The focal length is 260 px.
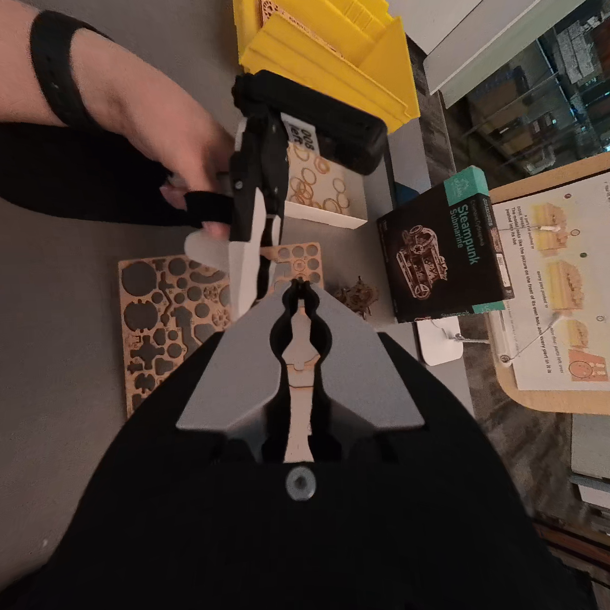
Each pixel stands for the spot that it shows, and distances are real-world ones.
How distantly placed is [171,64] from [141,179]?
0.18 m

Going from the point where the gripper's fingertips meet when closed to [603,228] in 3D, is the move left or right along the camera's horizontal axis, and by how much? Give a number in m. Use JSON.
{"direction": "right", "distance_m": 0.395}

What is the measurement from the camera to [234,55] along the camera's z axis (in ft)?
1.20

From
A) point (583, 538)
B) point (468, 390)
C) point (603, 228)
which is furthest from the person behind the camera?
point (583, 538)

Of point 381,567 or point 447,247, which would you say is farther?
point 447,247

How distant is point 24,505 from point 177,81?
17.15 inches

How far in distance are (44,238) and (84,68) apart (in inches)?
5.25

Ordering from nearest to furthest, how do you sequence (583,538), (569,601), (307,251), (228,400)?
(569,601) → (228,400) → (307,251) → (583,538)

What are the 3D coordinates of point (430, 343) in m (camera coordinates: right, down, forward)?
(0.253, 0.077, 0.516)

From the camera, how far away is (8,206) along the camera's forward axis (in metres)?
0.21

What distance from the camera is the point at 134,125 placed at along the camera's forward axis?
0.18 metres

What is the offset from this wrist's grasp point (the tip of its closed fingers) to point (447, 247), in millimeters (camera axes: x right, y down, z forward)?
(215, -73, 228)

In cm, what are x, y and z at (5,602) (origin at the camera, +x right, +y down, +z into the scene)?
(-19.4, 19.3, 16.6)

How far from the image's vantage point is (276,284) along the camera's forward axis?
27.4cm

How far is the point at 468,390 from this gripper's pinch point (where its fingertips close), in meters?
0.59

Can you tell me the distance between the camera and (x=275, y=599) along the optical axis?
0.04 metres

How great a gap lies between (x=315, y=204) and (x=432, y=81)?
337.6cm

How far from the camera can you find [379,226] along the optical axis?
0.48 meters

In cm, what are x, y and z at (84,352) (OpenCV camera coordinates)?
(-18.8, 4.0, 21.8)

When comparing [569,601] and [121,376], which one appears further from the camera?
[121,376]

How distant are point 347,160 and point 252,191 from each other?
84 mm

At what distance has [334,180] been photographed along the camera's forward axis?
1.438 feet

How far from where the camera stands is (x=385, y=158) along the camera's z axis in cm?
55.0

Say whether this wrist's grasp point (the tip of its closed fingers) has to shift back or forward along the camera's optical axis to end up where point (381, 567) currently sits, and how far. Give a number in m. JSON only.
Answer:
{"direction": "back", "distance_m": 0.113}

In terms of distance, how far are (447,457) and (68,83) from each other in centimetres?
28.7

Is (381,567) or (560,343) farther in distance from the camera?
(560,343)

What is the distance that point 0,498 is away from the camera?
179mm
